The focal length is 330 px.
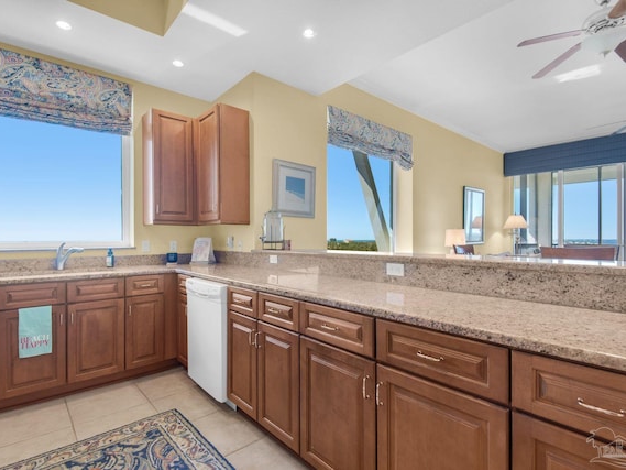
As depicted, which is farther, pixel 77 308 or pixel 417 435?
pixel 77 308

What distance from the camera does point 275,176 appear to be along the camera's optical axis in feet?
10.4

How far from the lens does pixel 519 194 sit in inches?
275

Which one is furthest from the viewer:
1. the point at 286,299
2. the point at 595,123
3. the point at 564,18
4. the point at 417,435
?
the point at 595,123

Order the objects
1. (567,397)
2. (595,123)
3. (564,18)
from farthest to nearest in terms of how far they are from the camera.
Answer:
(595,123), (564,18), (567,397)

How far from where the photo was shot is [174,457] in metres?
1.73

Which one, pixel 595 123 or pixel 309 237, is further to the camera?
pixel 595 123

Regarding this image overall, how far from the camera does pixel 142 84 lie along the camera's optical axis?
10.4 feet

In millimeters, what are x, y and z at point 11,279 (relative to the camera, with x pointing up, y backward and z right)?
(-289, -2136, -1987)

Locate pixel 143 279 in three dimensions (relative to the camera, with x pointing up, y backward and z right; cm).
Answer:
(-36, -267, -139)

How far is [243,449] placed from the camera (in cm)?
180

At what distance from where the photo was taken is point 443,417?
1073mm

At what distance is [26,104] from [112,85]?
0.68m

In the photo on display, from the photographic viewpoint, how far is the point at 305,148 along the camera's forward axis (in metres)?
3.44

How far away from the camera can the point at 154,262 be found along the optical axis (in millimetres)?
3271

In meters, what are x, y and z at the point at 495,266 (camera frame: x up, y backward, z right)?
(-0.14, -1.47, 0.80)

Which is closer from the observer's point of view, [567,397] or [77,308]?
[567,397]

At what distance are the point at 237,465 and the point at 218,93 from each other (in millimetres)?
3229

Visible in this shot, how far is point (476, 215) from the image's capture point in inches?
236

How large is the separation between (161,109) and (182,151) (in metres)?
0.52

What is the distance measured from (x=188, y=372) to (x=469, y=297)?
2.09m

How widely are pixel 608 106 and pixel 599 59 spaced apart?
1.73m

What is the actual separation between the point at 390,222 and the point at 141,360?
11.4 feet
